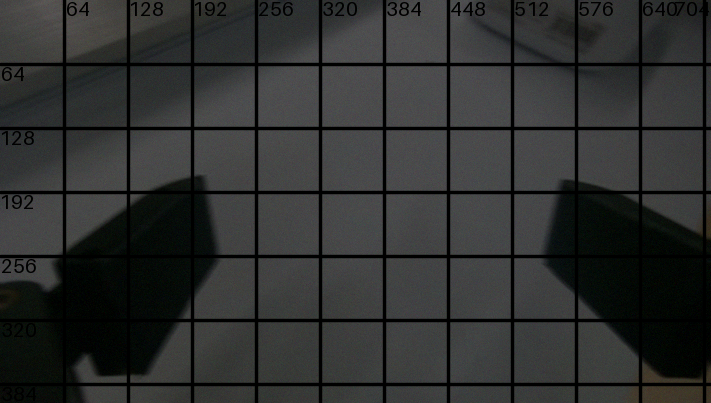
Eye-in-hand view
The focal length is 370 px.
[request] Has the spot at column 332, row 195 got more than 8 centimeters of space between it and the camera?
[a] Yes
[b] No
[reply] [a] Yes
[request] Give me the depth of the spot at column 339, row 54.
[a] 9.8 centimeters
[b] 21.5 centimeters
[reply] [b] 21.5 centimeters
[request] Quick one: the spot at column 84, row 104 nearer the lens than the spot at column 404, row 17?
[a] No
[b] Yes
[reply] [b] Yes
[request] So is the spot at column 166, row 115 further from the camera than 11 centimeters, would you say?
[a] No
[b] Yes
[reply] [b] Yes
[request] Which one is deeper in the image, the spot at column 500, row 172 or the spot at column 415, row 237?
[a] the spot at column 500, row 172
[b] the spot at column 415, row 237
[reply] [a] the spot at column 500, row 172
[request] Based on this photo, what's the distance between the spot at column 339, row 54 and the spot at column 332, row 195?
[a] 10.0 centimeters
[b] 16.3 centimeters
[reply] [a] 10.0 centimeters
